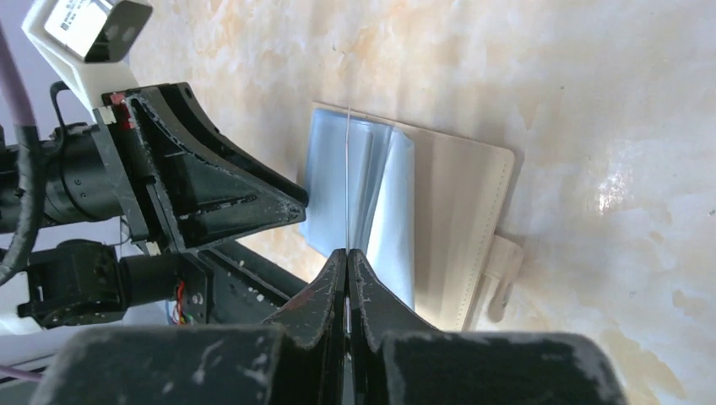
how far away is the spot at pixel (44, 294) from the camera in this shot Answer: About 0.352 m from the camera.
Work out how far the spot at pixel (339, 16) is from the camera's viewpoint. Answer: Maybe 0.247 m.
Would you say the spot at pixel (376, 259) sits under 0.3 m away from the camera? Answer: Yes.
